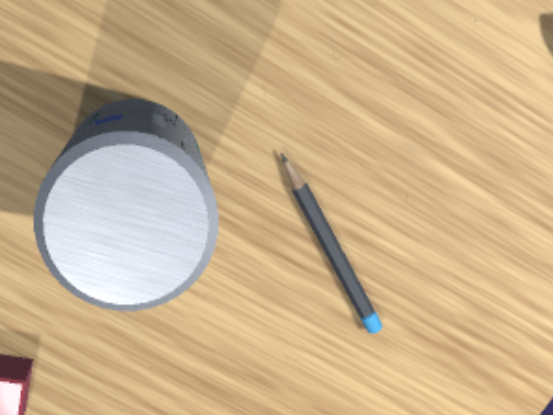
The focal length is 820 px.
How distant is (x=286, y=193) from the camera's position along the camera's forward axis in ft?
1.369

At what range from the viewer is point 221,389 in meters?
0.437

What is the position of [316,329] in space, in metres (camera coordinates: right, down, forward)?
(0.021, 0.065, 0.436)

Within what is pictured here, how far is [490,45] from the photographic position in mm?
415

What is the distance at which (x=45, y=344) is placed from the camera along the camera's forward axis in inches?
16.42

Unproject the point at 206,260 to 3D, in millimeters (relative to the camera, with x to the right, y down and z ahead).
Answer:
(-25, 19, 295)

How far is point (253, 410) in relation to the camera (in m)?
0.442

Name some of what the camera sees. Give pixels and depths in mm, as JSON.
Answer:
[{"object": "pencil", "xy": [333, 249], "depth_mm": 419}, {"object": "can", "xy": [127, 208], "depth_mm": 284}]

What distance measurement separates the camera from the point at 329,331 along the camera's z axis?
437 millimetres

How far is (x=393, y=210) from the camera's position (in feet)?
1.401

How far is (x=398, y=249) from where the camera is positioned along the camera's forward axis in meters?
0.432
